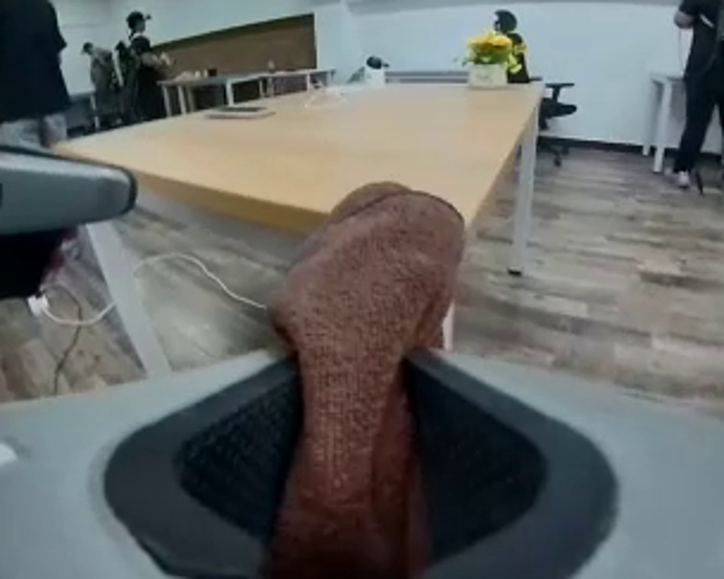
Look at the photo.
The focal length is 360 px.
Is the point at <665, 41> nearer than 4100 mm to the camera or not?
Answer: yes
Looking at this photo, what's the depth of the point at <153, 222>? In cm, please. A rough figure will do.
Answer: 199 cm, roughly.
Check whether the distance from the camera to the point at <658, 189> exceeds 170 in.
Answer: no
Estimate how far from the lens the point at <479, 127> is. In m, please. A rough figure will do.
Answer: Roughly 0.48 m from the viewpoint.
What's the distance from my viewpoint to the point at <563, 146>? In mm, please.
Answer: Its depth is about 2778 mm.
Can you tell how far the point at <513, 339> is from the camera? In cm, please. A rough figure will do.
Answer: About 115 cm from the camera.
